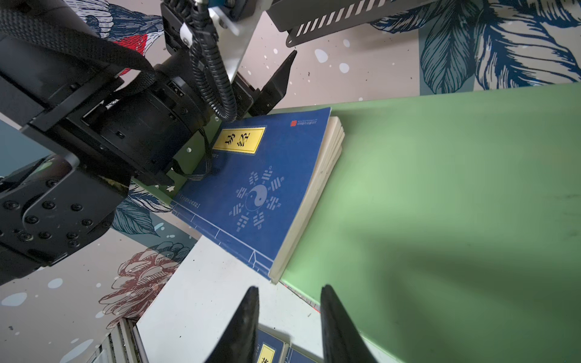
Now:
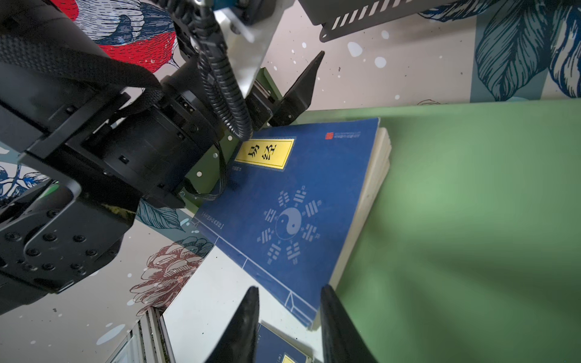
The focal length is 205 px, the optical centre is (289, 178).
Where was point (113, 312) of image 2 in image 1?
[79, 327]
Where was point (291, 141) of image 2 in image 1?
[263, 129]
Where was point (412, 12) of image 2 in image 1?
[360, 23]
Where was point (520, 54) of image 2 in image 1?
[453, 62]
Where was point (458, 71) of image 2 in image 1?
[408, 76]
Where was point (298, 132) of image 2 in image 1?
[269, 121]
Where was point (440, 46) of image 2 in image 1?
[392, 54]
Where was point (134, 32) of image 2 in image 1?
[103, 33]
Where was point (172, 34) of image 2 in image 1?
[143, 37]
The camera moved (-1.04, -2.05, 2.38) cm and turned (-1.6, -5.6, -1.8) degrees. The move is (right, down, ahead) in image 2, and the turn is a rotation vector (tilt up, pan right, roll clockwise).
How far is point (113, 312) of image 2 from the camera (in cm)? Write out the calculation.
In image 1: (79, 327)
Lens distortion: small, but non-square pixels can throw off triangulation
Depth ≈ 57.6 cm
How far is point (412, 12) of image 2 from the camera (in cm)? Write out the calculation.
In image 1: (360, 23)
Lens distortion: small, but non-square pixels can throw off triangulation
Depth ≈ 20.3 cm
